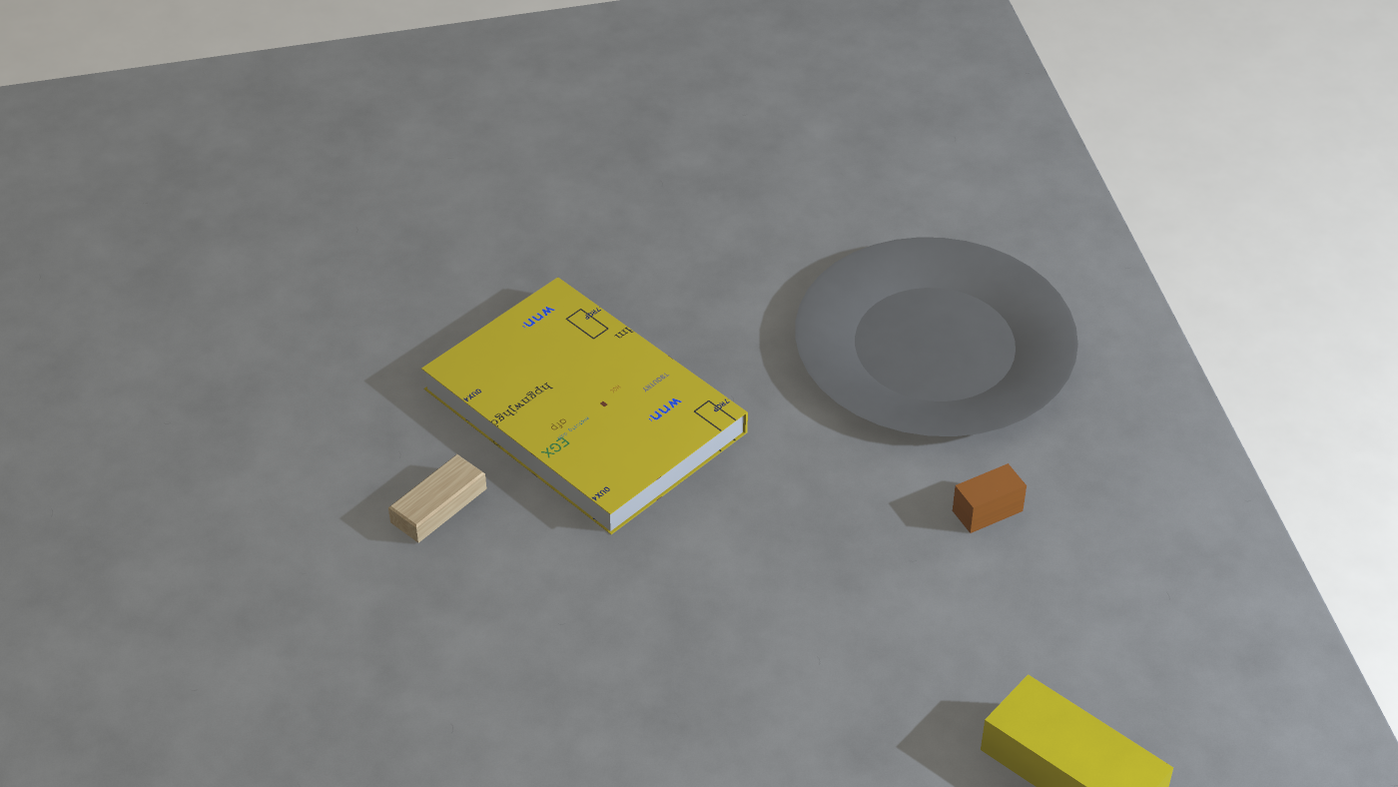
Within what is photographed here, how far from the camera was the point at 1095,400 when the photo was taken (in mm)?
1715

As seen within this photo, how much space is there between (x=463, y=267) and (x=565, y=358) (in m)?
0.15

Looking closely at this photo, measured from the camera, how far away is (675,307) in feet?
5.85

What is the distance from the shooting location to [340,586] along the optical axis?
5.239 ft

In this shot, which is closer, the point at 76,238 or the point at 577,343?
the point at 577,343

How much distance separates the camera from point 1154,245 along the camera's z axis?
2.85m

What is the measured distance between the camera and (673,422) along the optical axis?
167.0 cm

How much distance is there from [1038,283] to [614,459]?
1.194 feet

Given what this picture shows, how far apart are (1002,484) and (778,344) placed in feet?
0.73

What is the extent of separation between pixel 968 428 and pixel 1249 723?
29.3cm

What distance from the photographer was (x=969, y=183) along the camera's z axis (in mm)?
1880

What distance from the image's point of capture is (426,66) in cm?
198.2

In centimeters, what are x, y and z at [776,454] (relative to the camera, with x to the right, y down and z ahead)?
(5.5, 4.3, 167.9)

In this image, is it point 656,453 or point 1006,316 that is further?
point 1006,316

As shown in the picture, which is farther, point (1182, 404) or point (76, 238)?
point (76, 238)

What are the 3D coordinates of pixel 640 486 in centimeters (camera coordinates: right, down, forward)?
(-4.0, 6.4, 162.9)

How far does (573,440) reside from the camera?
5.441ft
